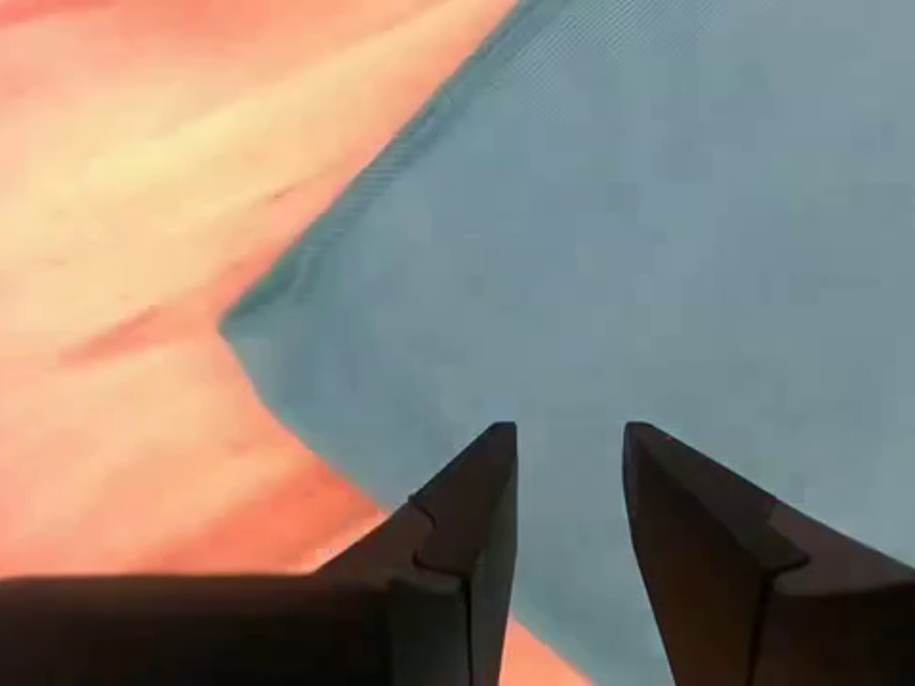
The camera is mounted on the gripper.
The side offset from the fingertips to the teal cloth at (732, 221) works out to 5 cm to the right.
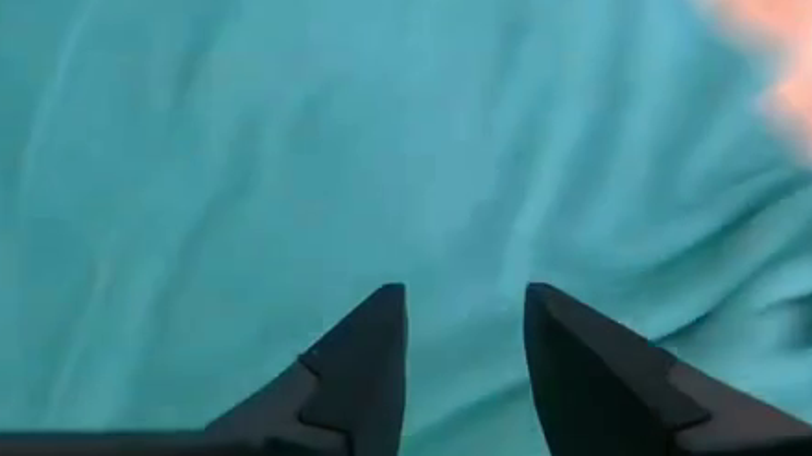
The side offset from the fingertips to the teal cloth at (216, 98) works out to 8 cm to the left.
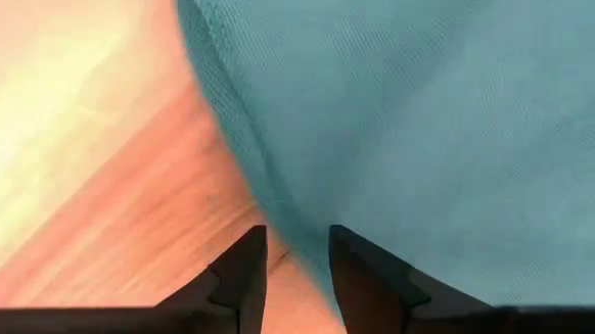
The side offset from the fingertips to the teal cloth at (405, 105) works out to 3 cm to the right.
